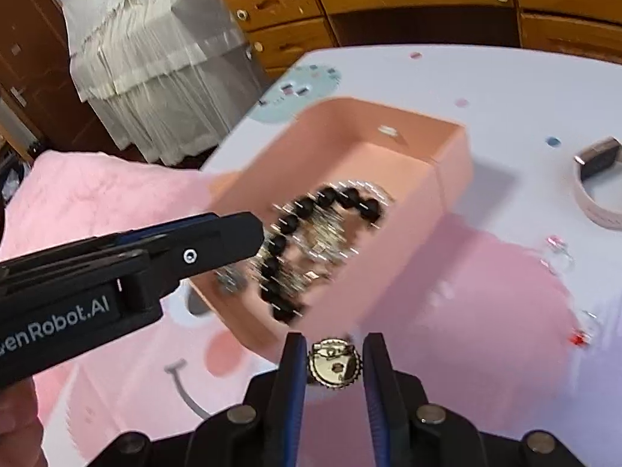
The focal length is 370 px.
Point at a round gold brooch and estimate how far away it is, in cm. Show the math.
Position in the image: (334, 368)
Opposite edges: (334, 338), (334, 389)
Size in pixels = 389 - 338 = 51 px
Actual size ≈ 1.8 cm
Depth = focal length × actual size / size in pixels = 370 × 1.8 / 51 = 13.1 cm
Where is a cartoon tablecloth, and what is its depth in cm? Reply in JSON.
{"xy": [507, 380], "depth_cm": 16.1}
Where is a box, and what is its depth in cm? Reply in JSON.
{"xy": [447, 171], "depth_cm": 20.6}
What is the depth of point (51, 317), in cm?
6.0
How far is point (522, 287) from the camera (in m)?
0.184
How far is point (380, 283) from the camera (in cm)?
20.7
